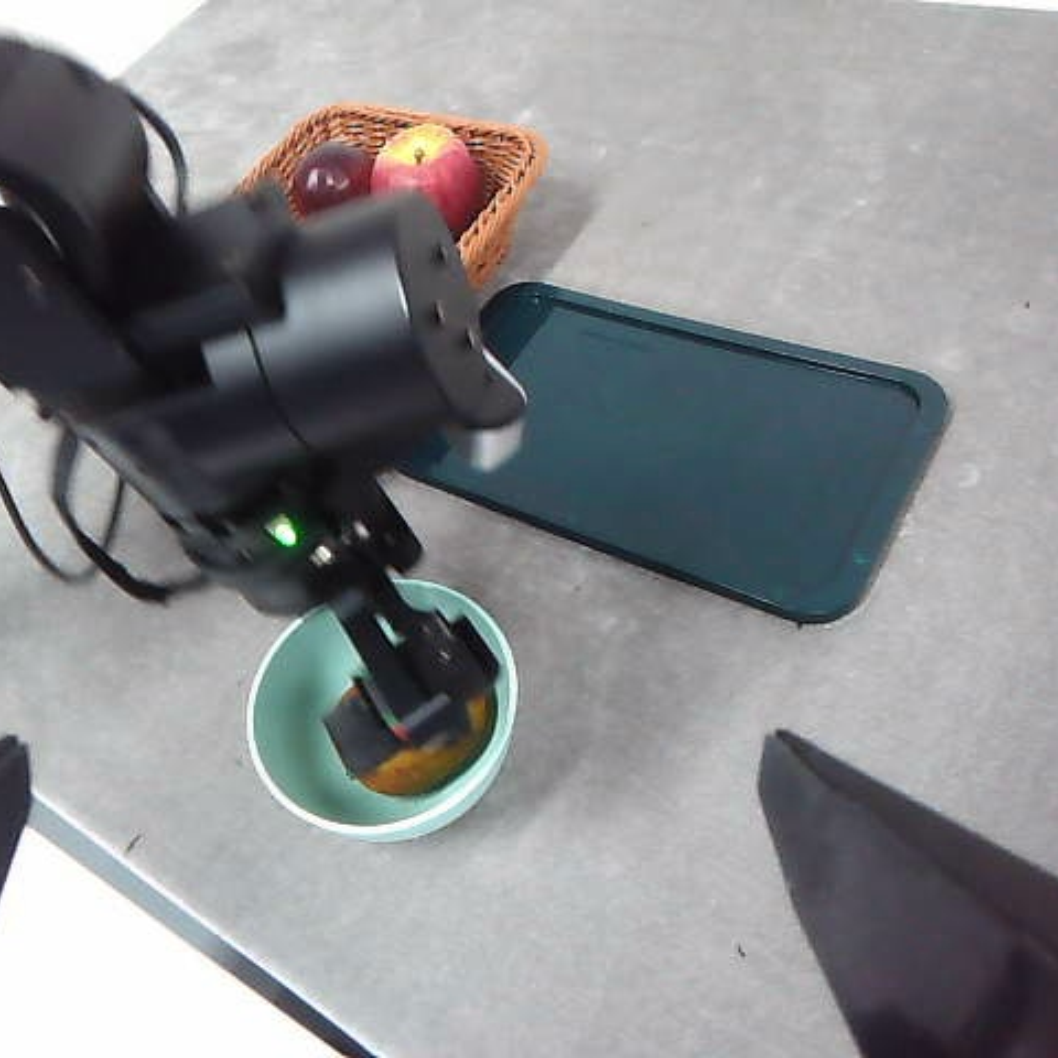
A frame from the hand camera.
Q1. Looking at the dark teal plate seen at column 686, row 441, how wide is it in mm?
A1. I'd estimate 224 millimetres.

Q2. What's the range from the camera to the bowl seen at column 300, row 752 in mm?
A2. Close to 450 millimetres.

